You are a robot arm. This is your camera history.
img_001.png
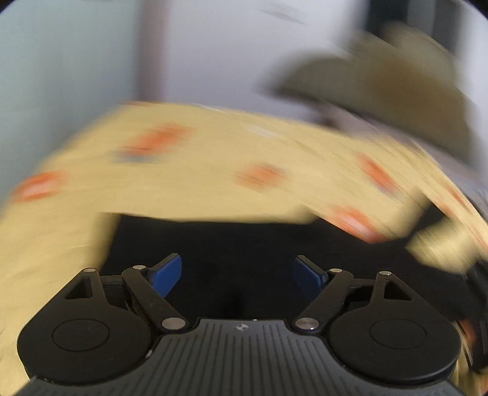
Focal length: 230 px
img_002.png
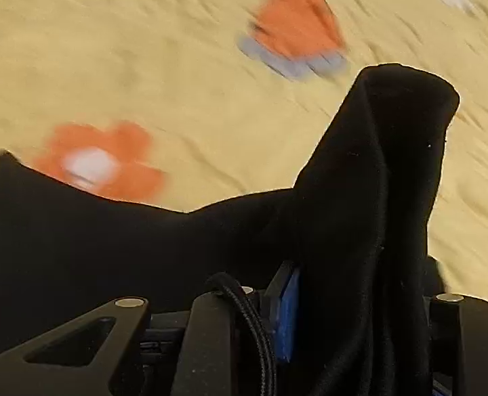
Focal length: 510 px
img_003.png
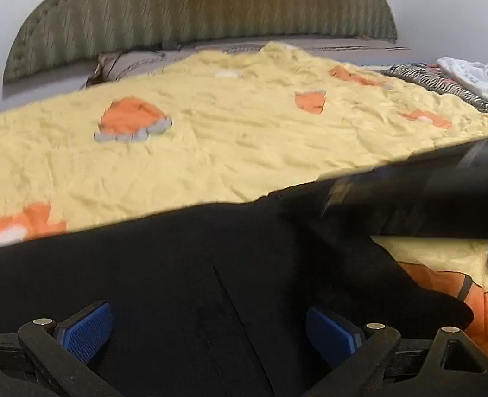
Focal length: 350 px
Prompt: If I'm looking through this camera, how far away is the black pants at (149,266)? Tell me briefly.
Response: Roughly 17.7 centimetres.

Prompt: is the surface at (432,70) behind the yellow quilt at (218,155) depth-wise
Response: yes

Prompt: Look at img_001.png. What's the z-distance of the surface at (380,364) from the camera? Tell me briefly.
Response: Roughly 3.9 centimetres.

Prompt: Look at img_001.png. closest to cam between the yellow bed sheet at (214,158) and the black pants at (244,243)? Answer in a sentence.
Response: I'd say the black pants.

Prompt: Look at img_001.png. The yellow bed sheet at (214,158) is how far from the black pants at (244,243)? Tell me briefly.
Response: Approximately 22.7 centimetres.

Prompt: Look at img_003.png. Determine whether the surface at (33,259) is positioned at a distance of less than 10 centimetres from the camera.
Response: no

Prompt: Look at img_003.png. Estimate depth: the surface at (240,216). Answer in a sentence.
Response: That's 20.8 centimetres.

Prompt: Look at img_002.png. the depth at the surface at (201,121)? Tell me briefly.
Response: Maybe 35.8 centimetres.

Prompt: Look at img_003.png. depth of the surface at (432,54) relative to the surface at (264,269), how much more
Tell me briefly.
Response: About 156.2 centimetres further away.

